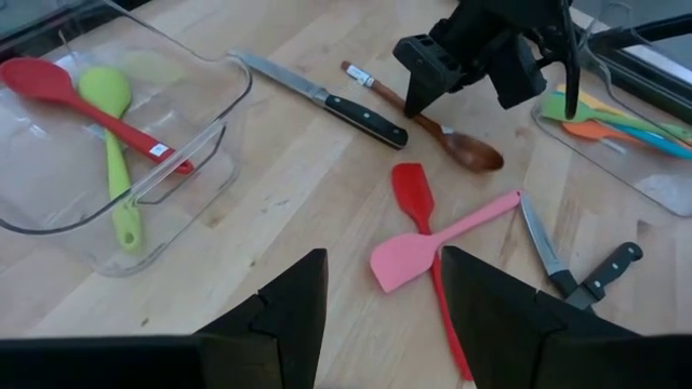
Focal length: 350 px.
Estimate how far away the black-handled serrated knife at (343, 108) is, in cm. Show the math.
True size ≈ 21.1 cm
Endpoints: (243, 52), (405, 142)
Size in the image = √((405 - 243)² + (142 - 52)²) = 185 px
Distance = focal length · true size / size in the image = 350 · 21.1 / 185 = 39.9 cm
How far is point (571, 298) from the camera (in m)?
0.318
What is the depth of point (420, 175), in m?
0.365
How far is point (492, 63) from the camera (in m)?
0.335
